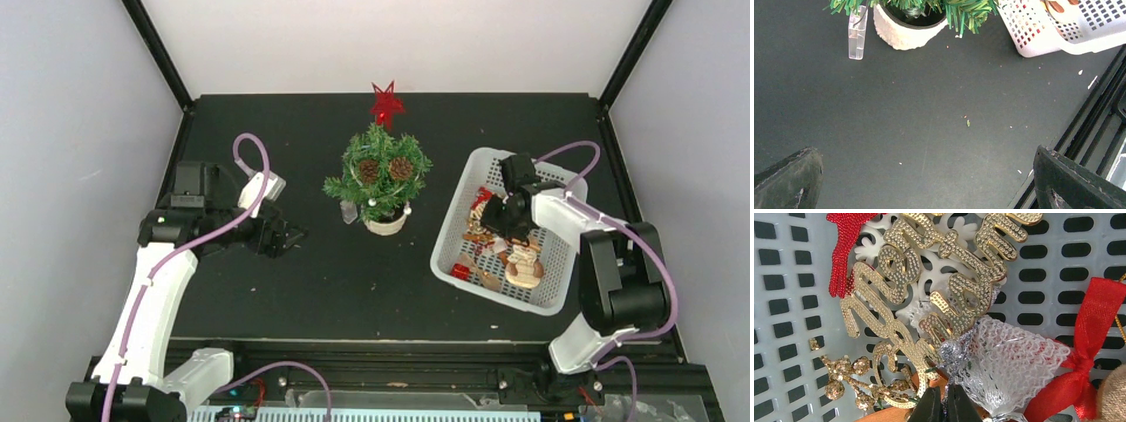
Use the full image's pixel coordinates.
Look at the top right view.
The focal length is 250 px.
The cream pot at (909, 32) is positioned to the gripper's left.
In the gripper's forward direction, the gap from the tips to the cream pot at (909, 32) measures 219 mm.
